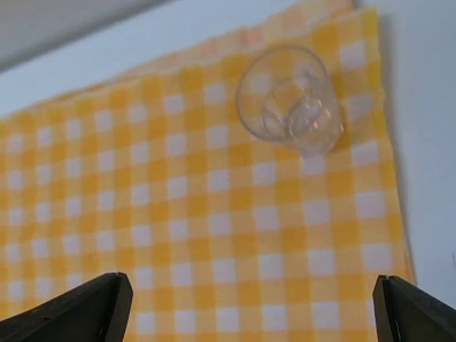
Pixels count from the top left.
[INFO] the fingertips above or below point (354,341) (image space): above
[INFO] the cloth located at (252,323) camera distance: 45.0 cm
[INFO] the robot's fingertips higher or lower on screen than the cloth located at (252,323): higher
